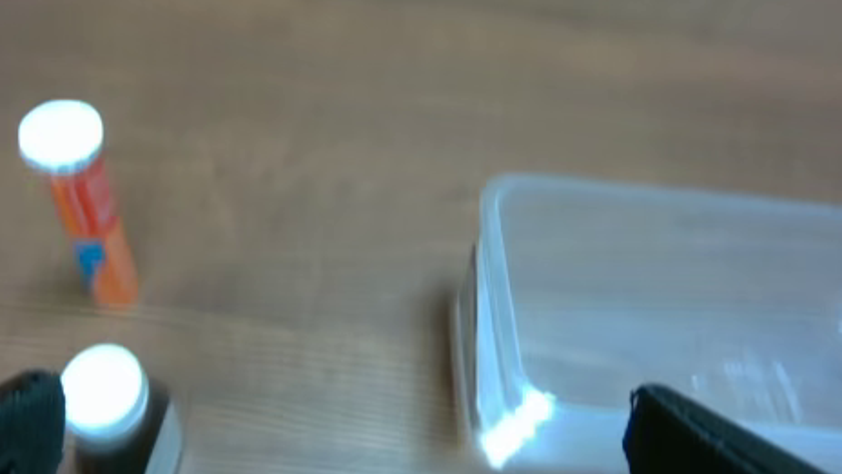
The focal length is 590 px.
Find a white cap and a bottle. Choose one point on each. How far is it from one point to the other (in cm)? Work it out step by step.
White cap: at (60, 128), depth: about 25.7 cm
Bottle: at (120, 411), depth: about 20.9 cm
Gap across the image: about 11.5 cm
Depth gap = 25.7 - 20.9 = 4.8 cm
Straight-line distance = sqrt(gap across the image^2 + depth gap^2) = sqrt(11.5^2 + 4.8^2) = 12.5 cm
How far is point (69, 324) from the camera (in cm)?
34.1
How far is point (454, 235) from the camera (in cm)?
41.4
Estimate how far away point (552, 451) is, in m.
0.297
